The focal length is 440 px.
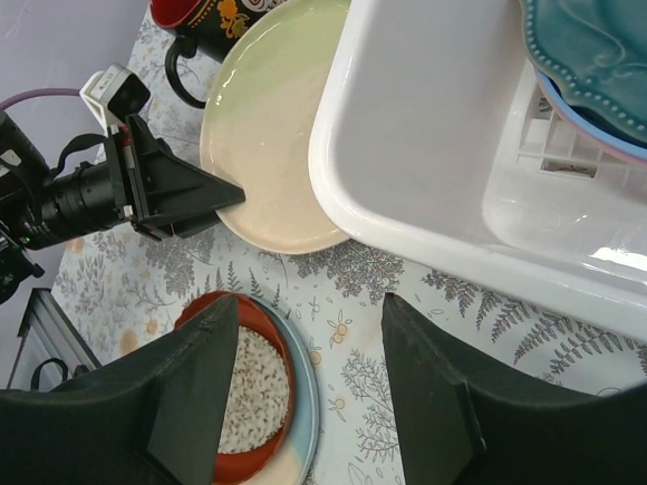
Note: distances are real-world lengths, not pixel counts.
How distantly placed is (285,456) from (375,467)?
3.18 inches

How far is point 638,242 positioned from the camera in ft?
0.754

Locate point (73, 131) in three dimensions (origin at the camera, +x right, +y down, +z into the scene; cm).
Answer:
(-39.0, -17.4, 67.2)

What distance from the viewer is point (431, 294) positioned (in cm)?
31.8

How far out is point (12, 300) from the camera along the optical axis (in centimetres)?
71.4

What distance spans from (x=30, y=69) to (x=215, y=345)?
68.3cm

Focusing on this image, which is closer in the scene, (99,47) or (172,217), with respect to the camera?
(172,217)

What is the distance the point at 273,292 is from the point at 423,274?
148 mm

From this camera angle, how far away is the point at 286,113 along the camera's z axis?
36.7 centimetres

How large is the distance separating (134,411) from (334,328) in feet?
1.002

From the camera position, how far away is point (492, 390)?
0.071 meters

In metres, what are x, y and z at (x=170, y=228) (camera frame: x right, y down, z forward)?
(-0.138, -0.013, 0.392)

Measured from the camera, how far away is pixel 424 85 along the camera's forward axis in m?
0.209

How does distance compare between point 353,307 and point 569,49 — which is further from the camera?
point 353,307

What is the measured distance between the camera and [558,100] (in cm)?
20.7

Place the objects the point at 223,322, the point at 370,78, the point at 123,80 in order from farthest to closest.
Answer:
the point at 123,80 → the point at 370,78 → the point at 223,322

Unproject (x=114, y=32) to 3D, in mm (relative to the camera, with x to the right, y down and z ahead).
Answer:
(-320, -321, 661)

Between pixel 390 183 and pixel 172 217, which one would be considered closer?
pixel 390 183

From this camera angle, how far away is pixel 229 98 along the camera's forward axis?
0.393 m

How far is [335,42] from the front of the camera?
342mm

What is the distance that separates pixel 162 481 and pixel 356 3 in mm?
178

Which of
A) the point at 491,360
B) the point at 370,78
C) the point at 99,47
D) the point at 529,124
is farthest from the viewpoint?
the point at 99,47

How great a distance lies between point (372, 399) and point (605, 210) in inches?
7.96
